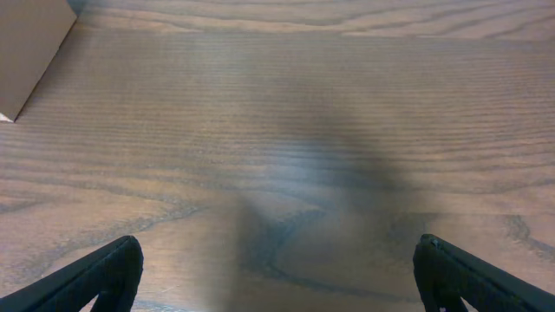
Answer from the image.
Q: In the gripper frame, how far must I translate up or down so I'm aligned with the box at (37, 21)?
1: 7.6 cm down
2: 7.6 cm up
A: 2
Q: Sideways adjustment for the box?
1: 21.2 cm right
2: 21.2 cm left
A: 2
Q: In gripper-forward terms, how far away is the box from the tips?
1: 7.1 cm
2: 20.2 cm
3: 34.0 cm
4: 12.0 cm
A: 2
